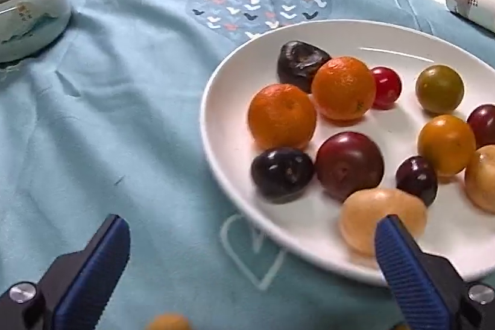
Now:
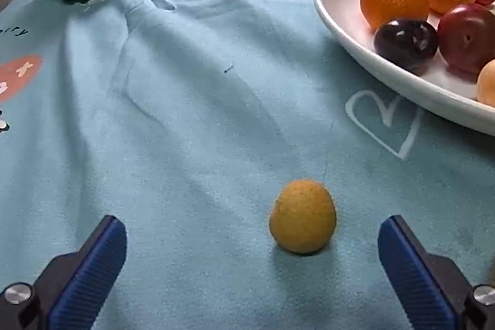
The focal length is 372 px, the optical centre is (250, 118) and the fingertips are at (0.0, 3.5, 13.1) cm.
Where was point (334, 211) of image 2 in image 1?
out of view
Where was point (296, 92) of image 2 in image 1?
[176, 212]
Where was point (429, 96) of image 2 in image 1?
[285, 246]
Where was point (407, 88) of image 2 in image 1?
[267, 233]
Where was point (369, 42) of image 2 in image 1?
[247, 167]
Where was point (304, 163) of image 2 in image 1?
[177, 287]
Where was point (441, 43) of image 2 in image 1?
[317, 171]
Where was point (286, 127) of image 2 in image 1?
[163, 251]
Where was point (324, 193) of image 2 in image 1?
[186, 325]
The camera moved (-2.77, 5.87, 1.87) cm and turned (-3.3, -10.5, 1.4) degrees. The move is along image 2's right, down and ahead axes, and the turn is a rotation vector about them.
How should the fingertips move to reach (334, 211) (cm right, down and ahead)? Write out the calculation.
Same point in image 1: out of view, so can't triangulate
Estimated depth ≈ 13.5 cm
Right of the camera ≈ 3.2 cm
Down from the camera ≈ 3.5 cm
From the fingertips = (right, down, depth) - fingertips = (3.2, 3.5, 13.5) - (0.0, 3.5, 13.1) = (3.2, 0.0, 0.4) cm
Between the fingers? maybe
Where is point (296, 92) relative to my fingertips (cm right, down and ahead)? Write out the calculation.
Same point in image 1: (176, 212)
Lens distortion: small
Without the rotation = (176, 212) rotated by (3.3, 10.5, -1.4) degrees = (248, 189)
Shift in y = 189 - 92 = 97 px
Pixels from centre = 189 - 118 = 71 px
Depth = (focal length * move down - pixels from centre * move ahead) / shift = (372 * 5.87 - 71 * 1.87) / 97 = (2183.64 - 132.77) / 97 = 2050.87 / 97 = 21.1 cm
Right of the camera = (x - centre x) * depth / focal length = (296 - 250) * 21.1 / 372 = 2.6 cm
Down from the camera = (y - centre y) * depth / focal length = (92 - 118) * 21.1 / 372 = -1.5 cm
From the fingertips = (right, down, depth) - fingertips = (2.6, -1.5, 21.1) - (0.0, 3.5, 13.1) = (2.6, -5.0, 8.0) cm
Between the fingers? no
